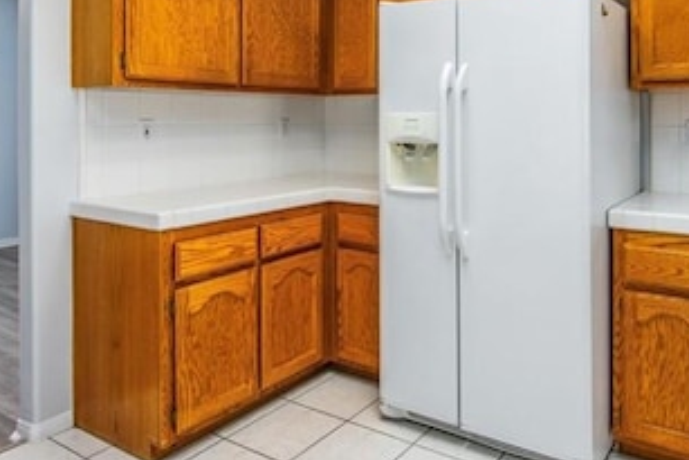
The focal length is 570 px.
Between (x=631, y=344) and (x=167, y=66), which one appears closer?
(x=631, y=344)

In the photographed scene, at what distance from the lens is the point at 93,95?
2653 millimetres

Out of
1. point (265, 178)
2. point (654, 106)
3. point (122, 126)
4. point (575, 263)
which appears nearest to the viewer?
point (575, 263)

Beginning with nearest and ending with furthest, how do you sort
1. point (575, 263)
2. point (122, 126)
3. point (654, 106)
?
1. point (575, 263)
2. point (654, 106)
3. point (122, 126)

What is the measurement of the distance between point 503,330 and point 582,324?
1.00 ft

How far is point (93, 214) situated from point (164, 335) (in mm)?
597

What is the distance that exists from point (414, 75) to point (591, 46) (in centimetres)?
73

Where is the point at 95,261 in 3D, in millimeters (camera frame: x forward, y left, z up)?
(2594, 942, -90)

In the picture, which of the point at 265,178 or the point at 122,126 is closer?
the point at 122,126

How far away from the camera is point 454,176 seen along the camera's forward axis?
6.97ft

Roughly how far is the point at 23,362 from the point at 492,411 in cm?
187

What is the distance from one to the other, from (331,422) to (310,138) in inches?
67.3

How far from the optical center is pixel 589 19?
5.62ft

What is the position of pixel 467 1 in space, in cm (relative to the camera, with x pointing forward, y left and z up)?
(198, -46, 86)

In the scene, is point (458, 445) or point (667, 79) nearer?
point (667, 79)

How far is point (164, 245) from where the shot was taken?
2.29 metres

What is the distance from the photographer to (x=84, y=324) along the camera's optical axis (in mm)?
2705

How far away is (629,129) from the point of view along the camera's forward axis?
7.07 ft

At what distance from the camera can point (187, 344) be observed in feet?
8.00

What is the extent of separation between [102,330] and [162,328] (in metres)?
0.39

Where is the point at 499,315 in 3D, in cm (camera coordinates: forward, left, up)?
(212, -59, -31)

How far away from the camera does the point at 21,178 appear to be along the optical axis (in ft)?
8.54

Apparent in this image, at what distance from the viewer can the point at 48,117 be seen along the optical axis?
253cm
